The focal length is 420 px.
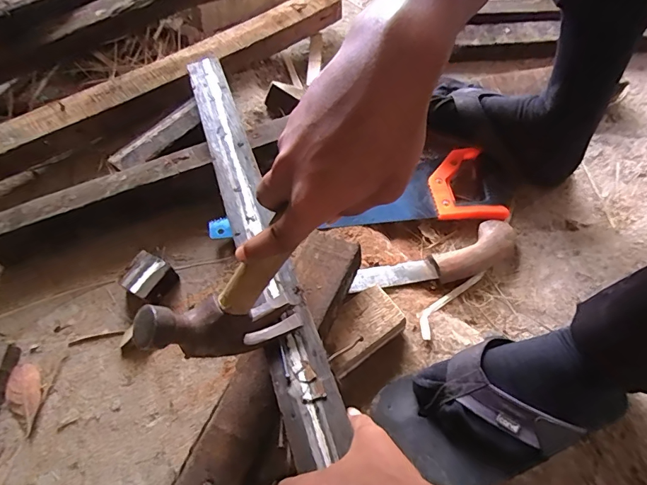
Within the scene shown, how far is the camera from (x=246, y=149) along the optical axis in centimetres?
51.9

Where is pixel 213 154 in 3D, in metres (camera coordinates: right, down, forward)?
(-0.137, -0.110, 0.522)

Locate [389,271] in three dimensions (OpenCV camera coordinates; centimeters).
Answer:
(8.3, 3.6, 51.5)

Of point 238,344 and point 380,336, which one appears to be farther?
point 380,336

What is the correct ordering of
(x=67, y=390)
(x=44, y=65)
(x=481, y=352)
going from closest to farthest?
(x=481, y=352), (x=67, y=390), (x=44, y=65)

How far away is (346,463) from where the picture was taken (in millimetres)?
286

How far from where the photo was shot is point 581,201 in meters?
0.59

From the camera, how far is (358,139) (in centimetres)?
21.4

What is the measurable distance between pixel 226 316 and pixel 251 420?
0.11 metres

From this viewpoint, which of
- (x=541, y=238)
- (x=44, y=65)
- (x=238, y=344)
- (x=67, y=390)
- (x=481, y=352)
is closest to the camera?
(x=238, y=344)

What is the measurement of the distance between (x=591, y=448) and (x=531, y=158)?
0.36m

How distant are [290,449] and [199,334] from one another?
0.11 m

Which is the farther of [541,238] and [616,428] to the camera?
[541,238]

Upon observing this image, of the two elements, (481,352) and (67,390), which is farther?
(67,390)

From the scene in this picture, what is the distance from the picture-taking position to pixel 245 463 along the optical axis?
1.132 ft

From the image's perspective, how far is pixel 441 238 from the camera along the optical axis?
572 mm

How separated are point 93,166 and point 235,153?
0.979ft

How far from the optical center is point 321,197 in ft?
0.74

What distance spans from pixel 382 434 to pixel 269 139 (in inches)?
15.87

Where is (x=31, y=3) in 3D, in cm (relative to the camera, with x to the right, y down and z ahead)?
(-49.1, -40.1, 70.5)

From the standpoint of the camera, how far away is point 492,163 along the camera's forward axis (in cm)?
61.1

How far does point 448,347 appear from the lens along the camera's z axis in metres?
0.46

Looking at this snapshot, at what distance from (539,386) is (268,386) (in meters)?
0.24
